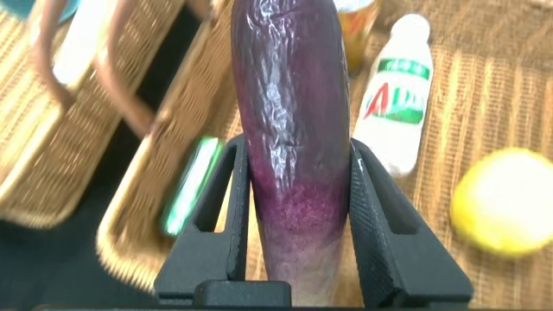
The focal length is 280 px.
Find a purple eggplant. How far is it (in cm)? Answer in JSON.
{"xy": [289, 130], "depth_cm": 8.5}
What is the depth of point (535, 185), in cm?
18.7
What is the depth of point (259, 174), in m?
0.09
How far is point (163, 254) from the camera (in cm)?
20.9
